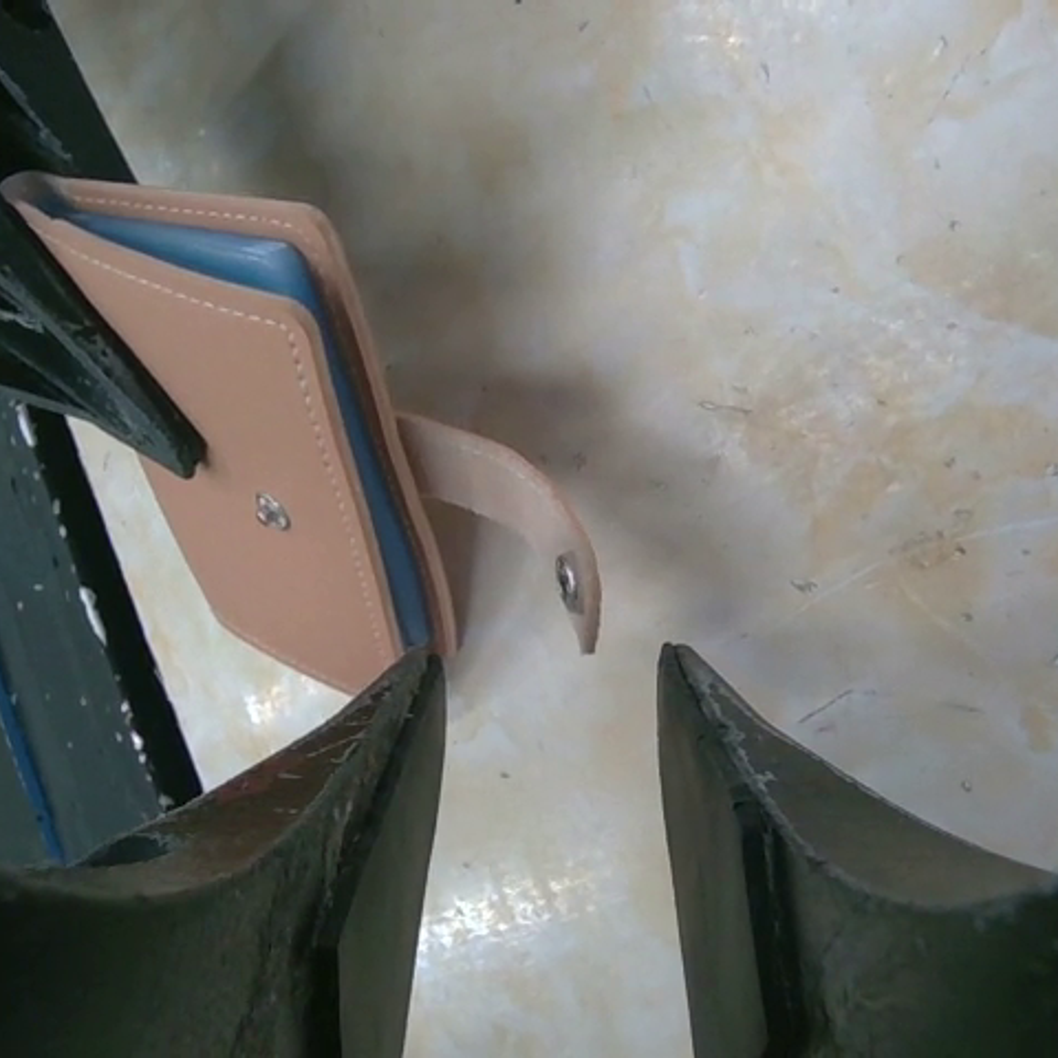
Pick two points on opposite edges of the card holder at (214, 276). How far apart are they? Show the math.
Physical size ≈ 11.0 cm
Edge pixels: (68, 179), (457, 634)
Apparent size = √((457 - 68)² + (634 - 179)²) = 599 px
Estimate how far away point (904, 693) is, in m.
0.16
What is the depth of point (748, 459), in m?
0.17
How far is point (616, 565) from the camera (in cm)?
18.8
